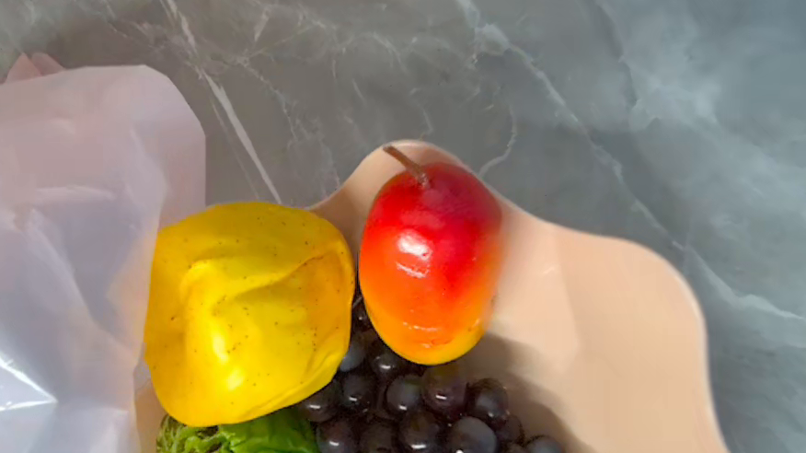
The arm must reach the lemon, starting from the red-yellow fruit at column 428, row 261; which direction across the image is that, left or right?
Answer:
left
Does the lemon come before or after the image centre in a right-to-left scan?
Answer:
after
